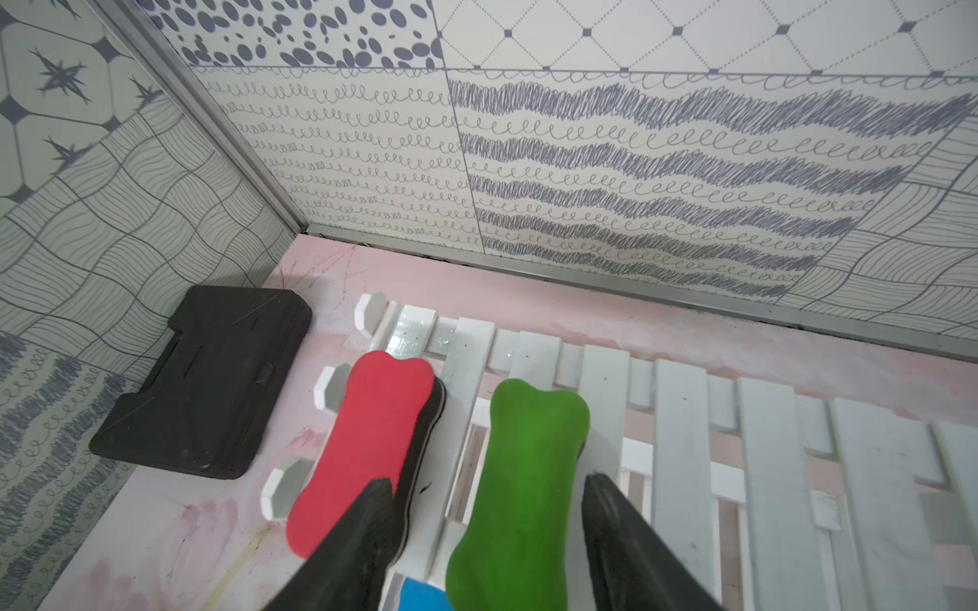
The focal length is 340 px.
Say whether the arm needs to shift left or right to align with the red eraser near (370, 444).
Left

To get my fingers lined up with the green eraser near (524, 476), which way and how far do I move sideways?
0.011 m right

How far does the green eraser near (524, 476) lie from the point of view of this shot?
Roughly 0.101 m

